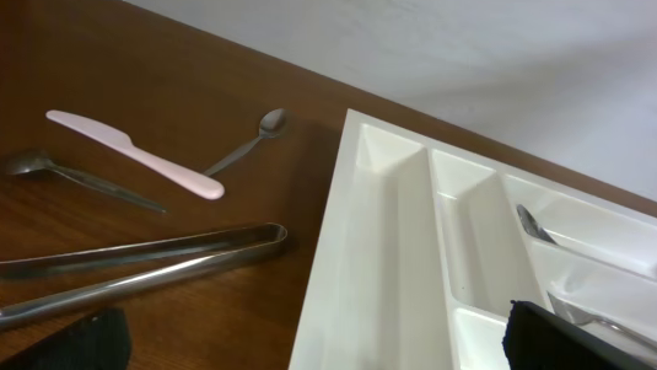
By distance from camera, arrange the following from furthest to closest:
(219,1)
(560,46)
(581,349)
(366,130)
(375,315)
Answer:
(219,1) → (560,46) → (366,130) → (375,315) → (581,349)

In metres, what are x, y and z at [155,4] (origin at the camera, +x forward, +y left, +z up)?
(0.591, 0.261, 0.272)

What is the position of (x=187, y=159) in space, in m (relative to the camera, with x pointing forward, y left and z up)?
(0.365, 0.130, 0.024)

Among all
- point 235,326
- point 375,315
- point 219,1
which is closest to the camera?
point 235,326

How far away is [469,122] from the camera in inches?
23.79

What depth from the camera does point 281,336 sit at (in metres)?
0.258

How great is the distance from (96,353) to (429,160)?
36.6 centimetres

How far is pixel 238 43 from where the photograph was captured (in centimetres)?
60.3

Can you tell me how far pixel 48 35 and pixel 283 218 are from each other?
37.3cm

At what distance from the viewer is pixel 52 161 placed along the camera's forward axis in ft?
0.999

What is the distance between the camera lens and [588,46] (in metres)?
0.514

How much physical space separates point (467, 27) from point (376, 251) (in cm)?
35.3

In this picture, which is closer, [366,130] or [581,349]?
[581,349]

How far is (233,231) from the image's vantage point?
0.308m

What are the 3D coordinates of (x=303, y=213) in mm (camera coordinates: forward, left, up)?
(357, 22, -25)

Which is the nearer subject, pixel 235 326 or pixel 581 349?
pixel 581 349

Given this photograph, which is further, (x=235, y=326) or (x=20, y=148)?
(x=20, y=148)

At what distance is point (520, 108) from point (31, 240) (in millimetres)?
589

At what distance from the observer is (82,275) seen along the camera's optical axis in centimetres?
24.8

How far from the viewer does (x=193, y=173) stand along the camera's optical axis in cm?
34.9

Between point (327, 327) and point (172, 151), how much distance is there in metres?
0.234

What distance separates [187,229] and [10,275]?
110mm

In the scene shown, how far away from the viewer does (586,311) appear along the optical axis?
0.365 meters
